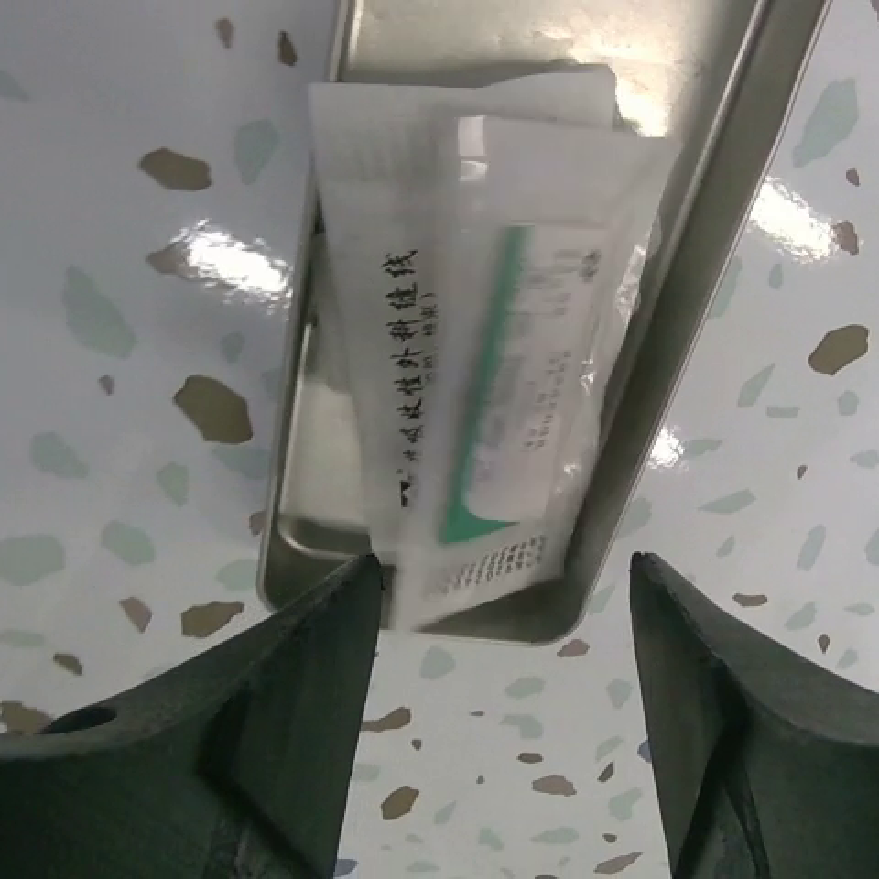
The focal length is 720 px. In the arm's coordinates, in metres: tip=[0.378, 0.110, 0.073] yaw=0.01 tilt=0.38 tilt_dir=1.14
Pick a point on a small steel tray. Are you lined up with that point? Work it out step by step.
Small steel tray: pixel (707, 68)
Where the gripper would land: (487, 469)
Offset right in the image ≈ 0.055 m
Offset up in the image ≈ 0.091 m
Image right, in the arm's axes = (cos(yaw), sin(yaw)) = (cos(0.01), sin(0.01)) = (1.000, 0.010)
Image up, in the arm's axes = (-sin(yaw), cos(yaw)) = (-0.010, 1.000)
Move = offset right * image right + offset up * image up = 0.055 * (1.000, 0.010) + 0.091 * (-0.010, 1.000) = (0.054, 0.092) m
Goal = tip + move = (0.378, 0.110) + (0.054, 0.092) = (0.432, 0.202) m
Distance to move = sqrt(0.054^2 + 0.092^2) = 0.107 m
Lined up (within 0.02 m)? 0.107 >= 0.02, so no
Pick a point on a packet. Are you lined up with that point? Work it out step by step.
Packet: pixel (548, 206)
Where the gripper would land: (487, 469)
Offset right in the image ≈ 0.014 m
Offset up in the image ≈ 0.065 m
Image right, in the arm's axes = (cos(yaw), sin(yaw)) = (cos(0.01), sin(0.01)) = (1.000, 0.010)
Image up, in the arm's axes = (-sin(yaw), cos(yaw)) = (-0.010, 1.000)
Move = offset right * image right + offset up * image up = 0.014 * (1.000, 0.010) + 0.065 * (-0.010, 1.000) = (0.013, 0.065) m
Goal = tip + move = (0.378, 0.110) + (0.013, 0.065) = (0.391, 0.175) m
Distance to move = sqrt(0.013^2 + 0.065^2) = 0.066 m
Lined up (within 0.02 m)? 0.066 >= 0.02, so no
